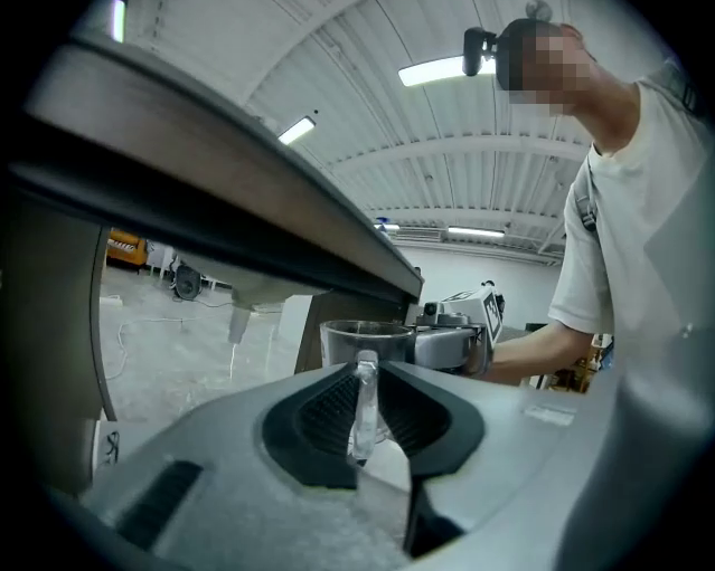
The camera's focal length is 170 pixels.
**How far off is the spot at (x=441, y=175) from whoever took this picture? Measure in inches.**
Somewhere near 93 inches.

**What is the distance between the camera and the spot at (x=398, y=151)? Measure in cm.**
202 centimeters from the camera.

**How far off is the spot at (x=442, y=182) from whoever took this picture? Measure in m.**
I'd estimate 2.51 meters.

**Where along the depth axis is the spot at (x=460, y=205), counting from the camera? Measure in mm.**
About 2921 millimeters from the camera.

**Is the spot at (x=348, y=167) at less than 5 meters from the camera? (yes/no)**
yes

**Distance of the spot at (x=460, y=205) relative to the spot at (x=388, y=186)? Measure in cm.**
Looks like 152 centimeters.

